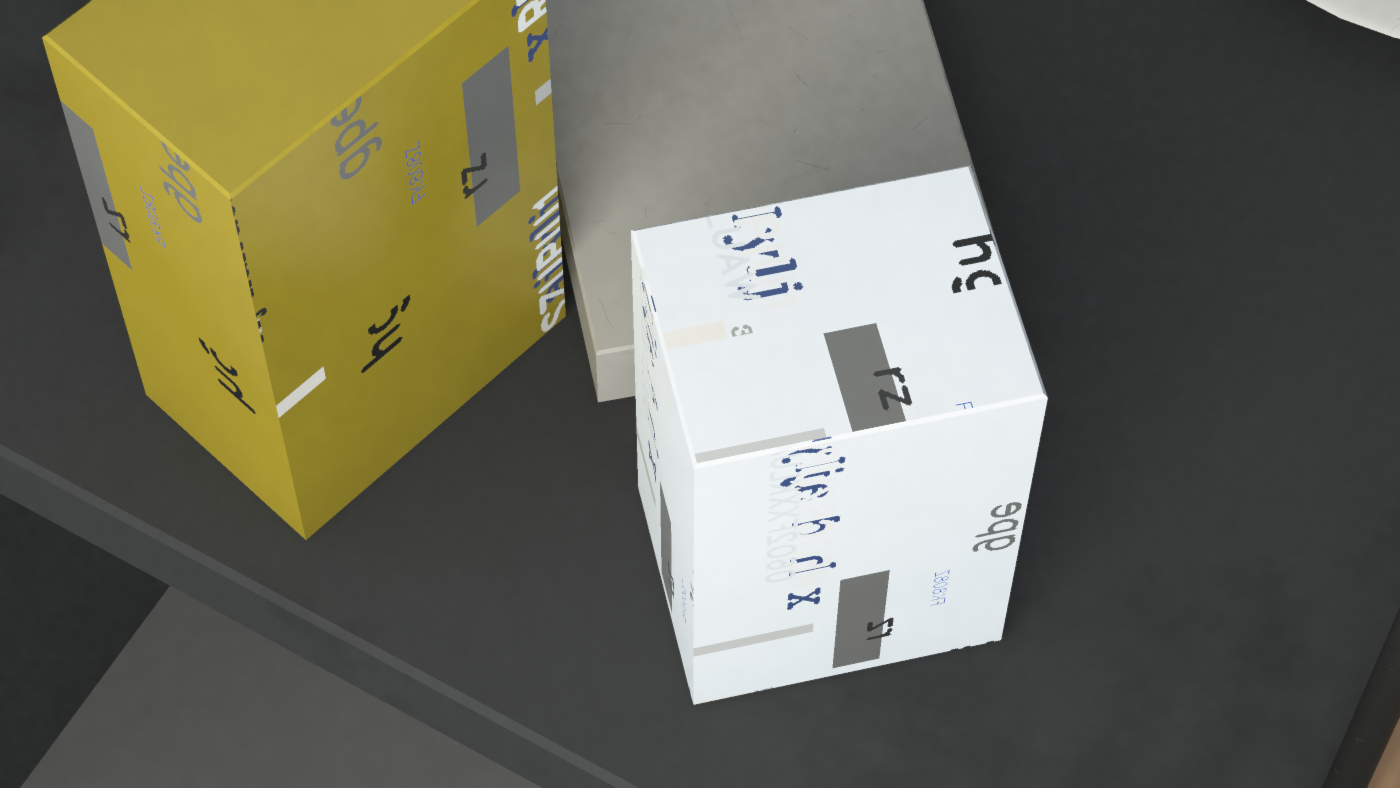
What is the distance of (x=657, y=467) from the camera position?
75.4 centimetres

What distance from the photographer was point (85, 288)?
84.3cm

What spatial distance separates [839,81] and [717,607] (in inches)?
6.87

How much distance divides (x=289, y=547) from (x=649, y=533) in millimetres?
91

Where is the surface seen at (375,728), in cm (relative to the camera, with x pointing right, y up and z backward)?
(-15.3, -15.8, -150.1)

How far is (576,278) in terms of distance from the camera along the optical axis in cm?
82.4

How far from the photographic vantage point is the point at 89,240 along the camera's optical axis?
0.851m

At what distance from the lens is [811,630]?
2.496 feet

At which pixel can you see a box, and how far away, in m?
(832, 430), 0.683 m

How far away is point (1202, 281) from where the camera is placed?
0.845 m

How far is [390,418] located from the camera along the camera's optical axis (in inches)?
31.38

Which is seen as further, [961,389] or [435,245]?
[435,245]

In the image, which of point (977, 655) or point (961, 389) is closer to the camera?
point (961, 389)

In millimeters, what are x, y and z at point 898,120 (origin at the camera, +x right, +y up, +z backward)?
(52, 72, -841)

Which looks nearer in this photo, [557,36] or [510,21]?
[510,21]

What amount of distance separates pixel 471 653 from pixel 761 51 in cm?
18.3

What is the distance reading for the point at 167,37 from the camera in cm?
69.2

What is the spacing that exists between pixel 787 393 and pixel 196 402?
18.0 cm
